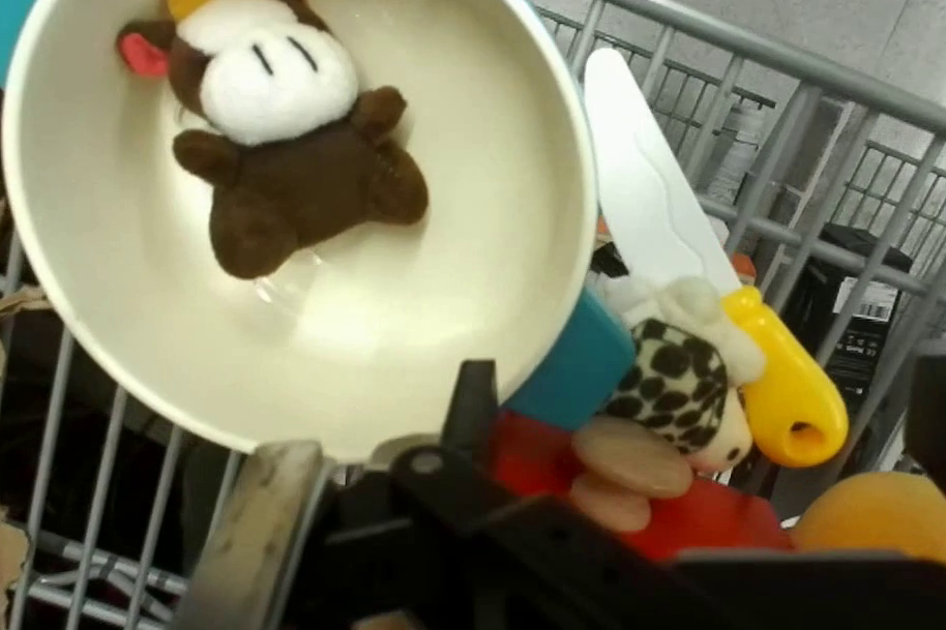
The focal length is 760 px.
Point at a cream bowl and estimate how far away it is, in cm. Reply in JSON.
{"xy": [490, 274], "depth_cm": 21.1}
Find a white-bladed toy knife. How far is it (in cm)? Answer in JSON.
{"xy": [650, 167], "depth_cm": 21.1}
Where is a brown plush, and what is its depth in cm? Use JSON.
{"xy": [312, 187], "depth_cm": 18.7}
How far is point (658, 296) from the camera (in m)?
0.203
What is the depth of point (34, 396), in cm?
27.4
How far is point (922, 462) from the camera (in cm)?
15.6
